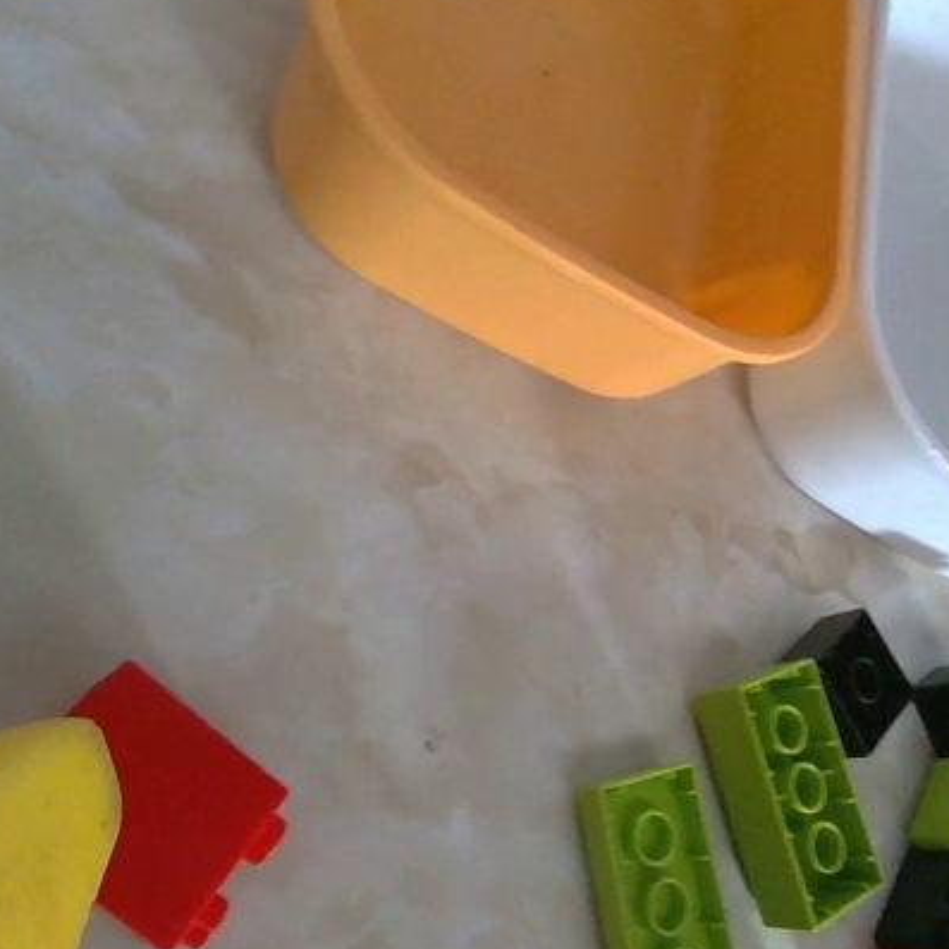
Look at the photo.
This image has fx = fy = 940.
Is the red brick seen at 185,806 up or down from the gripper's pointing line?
Down.
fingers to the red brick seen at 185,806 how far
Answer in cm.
Roughly 11.0 cm.
